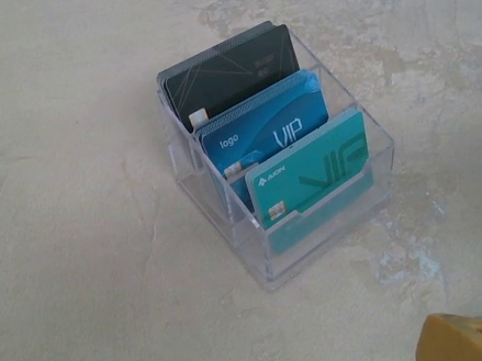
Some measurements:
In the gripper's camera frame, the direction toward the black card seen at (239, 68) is up.
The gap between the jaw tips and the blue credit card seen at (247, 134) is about 162 millimetres.
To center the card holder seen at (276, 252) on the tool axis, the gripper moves 42 millimetres right and 69 millimetres down.
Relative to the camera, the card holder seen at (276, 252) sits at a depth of 240 millimetres.
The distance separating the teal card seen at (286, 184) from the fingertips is 156 millimetres.
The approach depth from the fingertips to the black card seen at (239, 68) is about 187 millimetres.
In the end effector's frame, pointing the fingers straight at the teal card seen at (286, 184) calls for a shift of 47 millimetres right and 34 millimetres down.
